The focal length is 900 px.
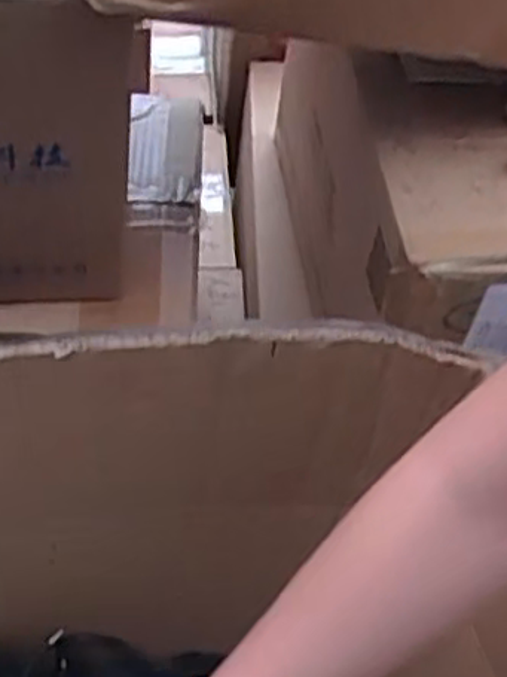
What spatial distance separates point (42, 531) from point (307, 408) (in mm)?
198

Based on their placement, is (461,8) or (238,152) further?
(238,152)

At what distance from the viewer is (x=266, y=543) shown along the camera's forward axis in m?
0.635

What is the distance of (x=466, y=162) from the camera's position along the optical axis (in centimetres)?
59.5

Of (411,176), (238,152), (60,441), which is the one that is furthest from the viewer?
(238,152)

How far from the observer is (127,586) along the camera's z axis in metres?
0.643

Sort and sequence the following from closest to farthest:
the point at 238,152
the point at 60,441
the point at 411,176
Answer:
the point at 60,441
the point at 411,176
the point at 238,152

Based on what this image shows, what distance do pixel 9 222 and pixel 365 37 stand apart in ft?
0.726

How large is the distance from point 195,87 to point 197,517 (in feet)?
1.961

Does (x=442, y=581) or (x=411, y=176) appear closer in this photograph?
(x=442, y=581)

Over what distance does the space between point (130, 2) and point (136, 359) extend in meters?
0.160

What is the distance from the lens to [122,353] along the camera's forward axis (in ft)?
1.483

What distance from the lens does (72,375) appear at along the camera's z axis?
17.96 inches

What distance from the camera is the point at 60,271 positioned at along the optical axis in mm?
588

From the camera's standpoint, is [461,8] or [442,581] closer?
[442,581]

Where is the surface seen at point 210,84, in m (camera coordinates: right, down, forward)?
(-0.050, -0.262, 1.040)

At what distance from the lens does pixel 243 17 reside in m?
0.465

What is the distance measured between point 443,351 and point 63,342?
0.189 m

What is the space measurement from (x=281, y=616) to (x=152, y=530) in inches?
9.89

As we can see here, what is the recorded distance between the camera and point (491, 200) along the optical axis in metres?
0.574

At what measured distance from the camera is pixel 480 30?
0.524m

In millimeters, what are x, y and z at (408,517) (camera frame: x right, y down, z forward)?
(55, 64, 322)

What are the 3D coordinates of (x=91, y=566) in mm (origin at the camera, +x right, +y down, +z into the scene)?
(-114, 160, 614)
